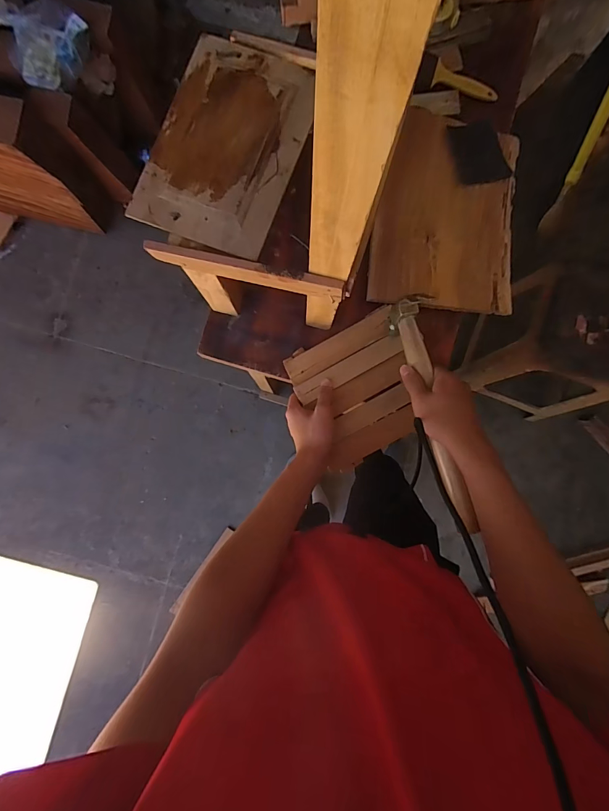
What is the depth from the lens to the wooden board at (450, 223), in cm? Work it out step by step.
Edges: (439, 116), (439, 309)
Actual size across the line of sight ≈ 31.0 cm
Size in the image = 309 - 116 = 193 px
Focal length ≈ 380 px
Depth = focal length × actual size / size in the image = 380 × 31.0 / 193 = 61.0 cm
